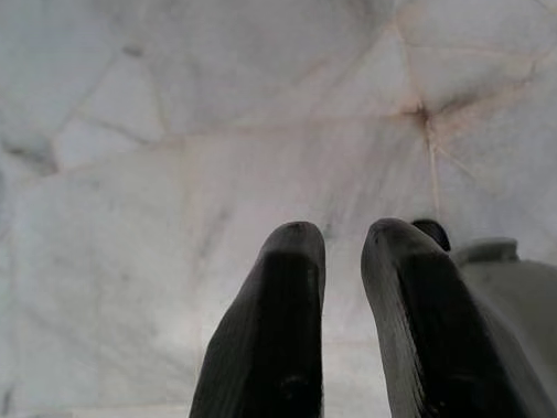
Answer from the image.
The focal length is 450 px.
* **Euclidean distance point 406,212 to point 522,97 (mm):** 230
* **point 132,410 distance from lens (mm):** 747
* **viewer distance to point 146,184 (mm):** 742
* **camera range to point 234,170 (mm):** 706
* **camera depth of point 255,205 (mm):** 699
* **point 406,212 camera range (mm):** 643
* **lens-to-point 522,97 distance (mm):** 610
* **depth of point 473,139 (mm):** 623
